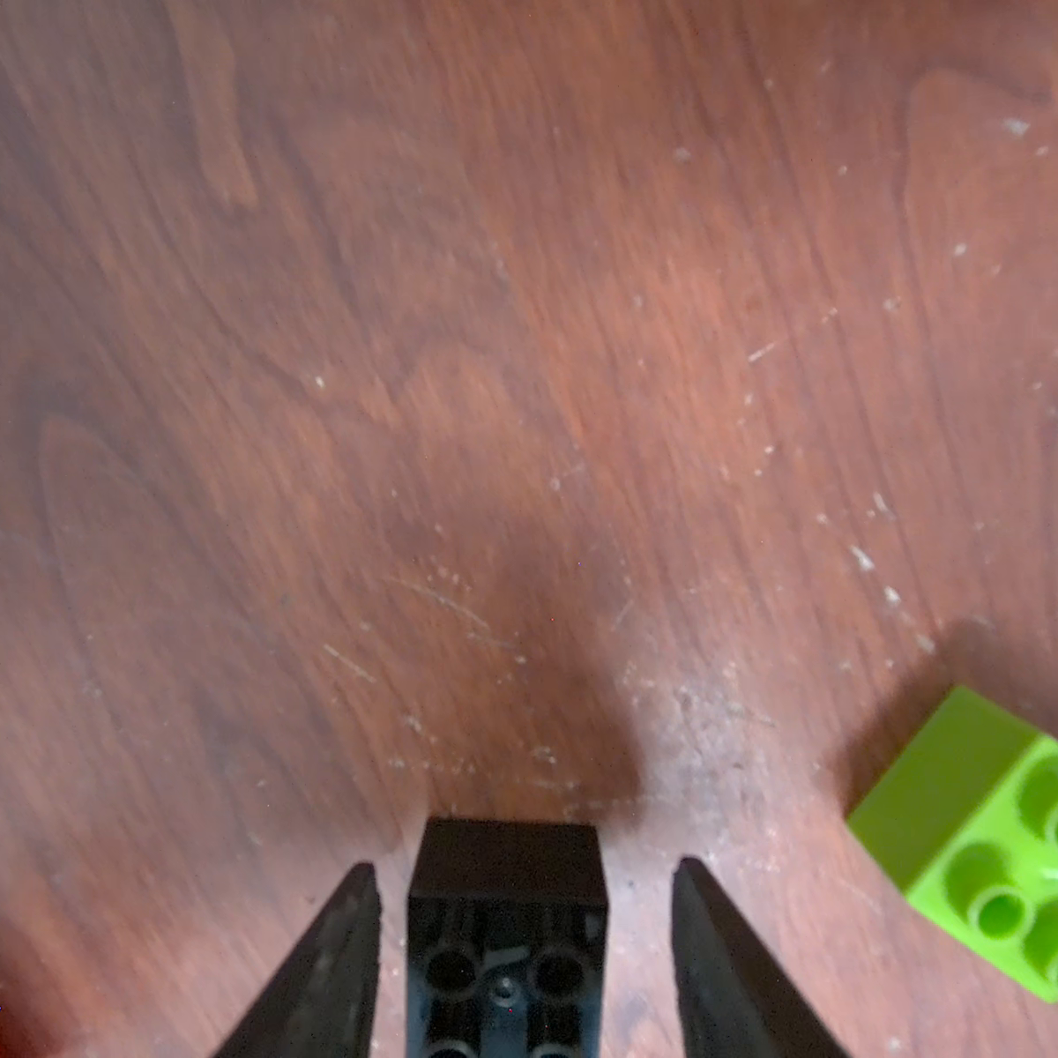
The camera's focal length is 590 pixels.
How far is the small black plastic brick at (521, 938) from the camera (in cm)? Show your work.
True size ≈ 2.9 cm
Edge pixels: (407, 938), (605, 939)
Apparent size = √((605 − 407)² + (939 − 938)²) = 198 px
Depth = focal length × true size / apparent size = 590 × 2.9 / 198 = 8.6 cm
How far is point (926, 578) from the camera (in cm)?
10.4
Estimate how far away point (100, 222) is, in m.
0.10
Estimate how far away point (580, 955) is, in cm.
8.6
